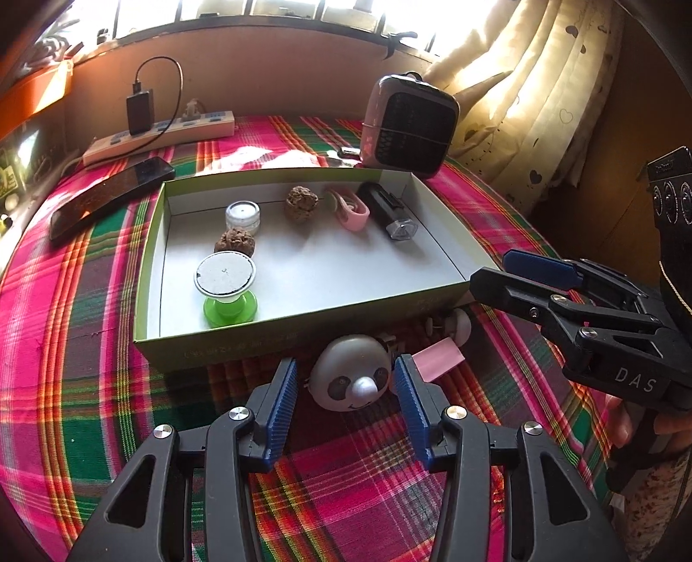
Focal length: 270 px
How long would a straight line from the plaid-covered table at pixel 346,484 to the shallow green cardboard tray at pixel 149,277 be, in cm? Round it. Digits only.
16
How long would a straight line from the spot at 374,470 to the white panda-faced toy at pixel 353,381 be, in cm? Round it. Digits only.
5
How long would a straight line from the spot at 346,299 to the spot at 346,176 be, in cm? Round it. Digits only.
13
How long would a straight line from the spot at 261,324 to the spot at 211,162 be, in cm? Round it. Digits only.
25
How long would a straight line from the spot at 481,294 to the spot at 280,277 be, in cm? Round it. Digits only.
13
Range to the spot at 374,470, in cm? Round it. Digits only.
11
